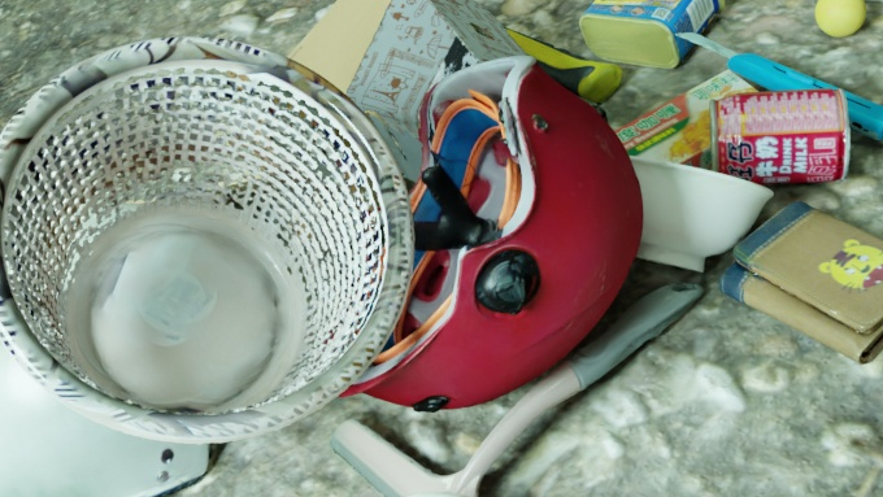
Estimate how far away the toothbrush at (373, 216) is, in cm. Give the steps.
Edge pixels: (370, 158), (380, 296)
Physical size across the view ≈ 11.3 cm
Size in pixels = √((380 − 370)² + (296 − 158)²) = 138 px
Focal length ≈ 1190 px
Depth = focal length × physical size / size in pixels = 1190 × 11.3 / 138 = 97.4 cm
